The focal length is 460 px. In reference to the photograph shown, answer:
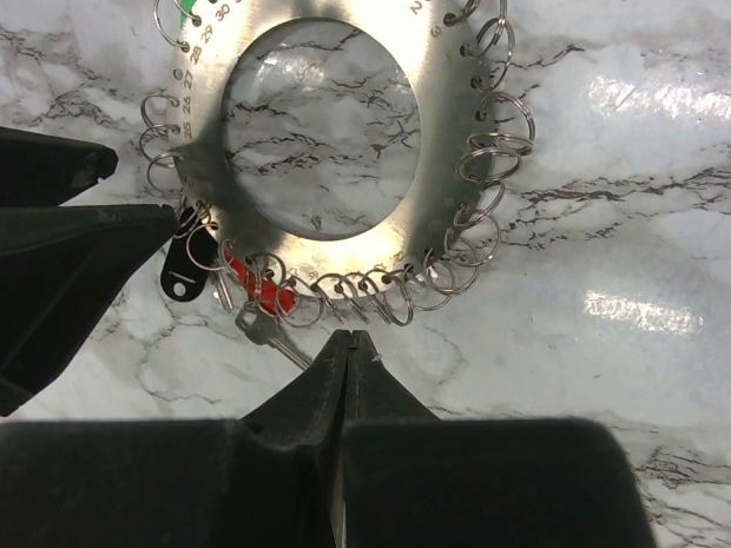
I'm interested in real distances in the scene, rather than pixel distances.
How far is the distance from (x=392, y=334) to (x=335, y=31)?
12.7cm

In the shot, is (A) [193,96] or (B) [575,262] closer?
(B) [575,262]

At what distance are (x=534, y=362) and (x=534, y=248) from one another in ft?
0.16

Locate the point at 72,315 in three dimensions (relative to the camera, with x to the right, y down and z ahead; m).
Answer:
(-0.101, 0.014, 0.159)

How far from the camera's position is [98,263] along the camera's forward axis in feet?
0.51

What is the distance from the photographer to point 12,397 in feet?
0.46

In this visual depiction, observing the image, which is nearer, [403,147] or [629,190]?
[629,190]

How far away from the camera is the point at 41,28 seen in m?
0.22

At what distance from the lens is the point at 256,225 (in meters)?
0.21

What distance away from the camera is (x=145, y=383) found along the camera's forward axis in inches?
10.92

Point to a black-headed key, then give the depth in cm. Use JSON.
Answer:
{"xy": [184, 269], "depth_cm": 22.2}

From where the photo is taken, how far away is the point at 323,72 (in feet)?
0.60

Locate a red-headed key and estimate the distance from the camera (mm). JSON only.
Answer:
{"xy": [258, 290], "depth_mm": 222}

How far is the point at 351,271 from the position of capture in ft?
0.67

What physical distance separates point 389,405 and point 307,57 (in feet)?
0.50

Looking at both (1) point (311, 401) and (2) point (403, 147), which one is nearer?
(1) point (311, 401)

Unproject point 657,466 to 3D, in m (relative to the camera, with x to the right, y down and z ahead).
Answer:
(0.121, 0.080, 0.189)

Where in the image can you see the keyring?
(449, 147)

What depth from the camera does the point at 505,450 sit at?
1.27 inches

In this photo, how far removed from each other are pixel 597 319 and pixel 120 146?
9.11 inches
